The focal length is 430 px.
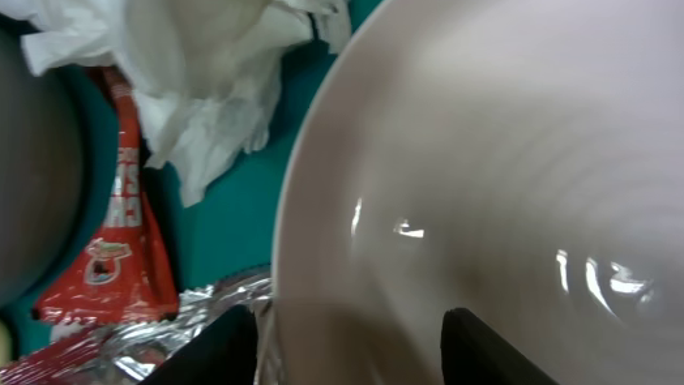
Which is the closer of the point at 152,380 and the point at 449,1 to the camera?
the point at 152,380

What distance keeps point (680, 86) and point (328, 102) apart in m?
0.088

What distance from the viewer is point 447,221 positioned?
0.115 metres

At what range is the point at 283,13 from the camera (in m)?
0.100

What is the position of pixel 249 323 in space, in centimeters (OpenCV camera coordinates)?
(-2.0, 2.8, 9.3)

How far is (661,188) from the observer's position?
10.4 centimetres

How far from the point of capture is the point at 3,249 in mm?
116

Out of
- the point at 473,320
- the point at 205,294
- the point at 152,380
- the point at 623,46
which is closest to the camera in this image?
the point at 152,380

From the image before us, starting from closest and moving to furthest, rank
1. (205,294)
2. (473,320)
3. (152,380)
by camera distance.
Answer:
(152,380) → (473,320) → (205,294)

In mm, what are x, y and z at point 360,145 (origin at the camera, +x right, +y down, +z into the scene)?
(5, -13, 116)

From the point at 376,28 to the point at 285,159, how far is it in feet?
0.154

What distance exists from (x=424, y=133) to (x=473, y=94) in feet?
0.054

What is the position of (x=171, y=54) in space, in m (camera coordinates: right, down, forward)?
(-0.030, -0.024, 0.073)

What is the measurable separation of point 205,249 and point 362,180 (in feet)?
0.177

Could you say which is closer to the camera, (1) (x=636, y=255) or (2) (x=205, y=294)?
(1) (x=636, y=255)

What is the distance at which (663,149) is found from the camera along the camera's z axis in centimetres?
10.4

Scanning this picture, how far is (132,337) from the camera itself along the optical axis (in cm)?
12.9

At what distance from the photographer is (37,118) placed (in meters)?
0.122

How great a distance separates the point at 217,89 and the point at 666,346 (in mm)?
126

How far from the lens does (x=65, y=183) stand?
13.4 centimetres

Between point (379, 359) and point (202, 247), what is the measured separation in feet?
0.204

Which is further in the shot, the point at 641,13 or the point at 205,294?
the point at 205,294

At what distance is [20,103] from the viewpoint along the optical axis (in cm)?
11.5
